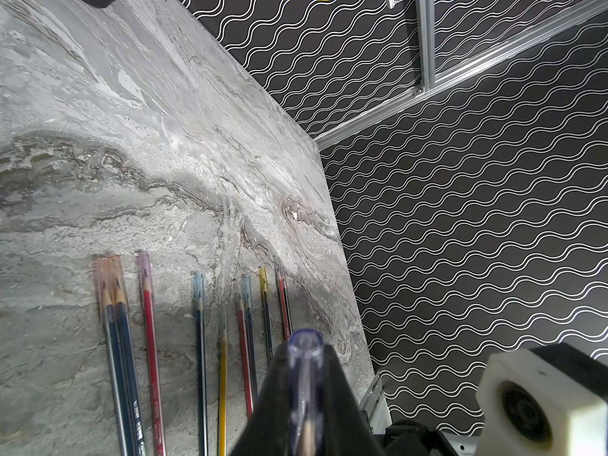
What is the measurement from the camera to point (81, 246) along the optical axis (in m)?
0.20

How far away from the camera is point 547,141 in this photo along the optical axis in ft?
2.06

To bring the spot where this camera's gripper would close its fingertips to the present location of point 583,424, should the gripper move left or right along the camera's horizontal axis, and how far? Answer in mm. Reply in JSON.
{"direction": "right", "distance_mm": 111}

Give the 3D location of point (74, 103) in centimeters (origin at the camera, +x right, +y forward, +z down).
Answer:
(-19.9, 22.0, -10.2)

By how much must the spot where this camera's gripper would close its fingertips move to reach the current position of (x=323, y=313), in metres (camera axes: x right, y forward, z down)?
(0.041, 0.448, 0.121)

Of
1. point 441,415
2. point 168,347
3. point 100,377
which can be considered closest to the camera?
point 100,377

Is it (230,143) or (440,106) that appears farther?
(440,106)

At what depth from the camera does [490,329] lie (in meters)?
0.64

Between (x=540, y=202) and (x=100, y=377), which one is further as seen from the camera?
(x=540, y=202)

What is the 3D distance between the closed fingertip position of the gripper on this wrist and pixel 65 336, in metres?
0.18

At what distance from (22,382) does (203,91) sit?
0.36 metres

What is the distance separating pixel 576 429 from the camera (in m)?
0.10

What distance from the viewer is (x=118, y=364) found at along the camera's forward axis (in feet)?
0.66

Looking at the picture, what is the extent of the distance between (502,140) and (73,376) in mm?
908

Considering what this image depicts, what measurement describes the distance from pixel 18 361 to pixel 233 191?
0.884ft

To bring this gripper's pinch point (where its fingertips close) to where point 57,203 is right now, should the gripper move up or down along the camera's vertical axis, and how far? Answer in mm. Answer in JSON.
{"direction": "up", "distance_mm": 64}

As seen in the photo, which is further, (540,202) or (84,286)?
(540,202)

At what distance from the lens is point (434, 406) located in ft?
2.20

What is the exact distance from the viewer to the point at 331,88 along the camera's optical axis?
2.344 ft

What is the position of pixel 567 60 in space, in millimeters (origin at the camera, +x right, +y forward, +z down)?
(683, 629, -405)

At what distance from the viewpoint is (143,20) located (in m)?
0.31

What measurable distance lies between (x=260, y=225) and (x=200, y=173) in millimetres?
126

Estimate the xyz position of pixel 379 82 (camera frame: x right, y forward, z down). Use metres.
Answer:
(0.223, 0.735, -0.406)

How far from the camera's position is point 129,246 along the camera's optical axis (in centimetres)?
23.0

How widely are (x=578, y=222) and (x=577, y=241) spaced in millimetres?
42

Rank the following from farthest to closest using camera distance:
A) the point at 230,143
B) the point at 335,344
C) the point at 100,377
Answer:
the point at 335,344
the point at 230,143
the point at 100,377
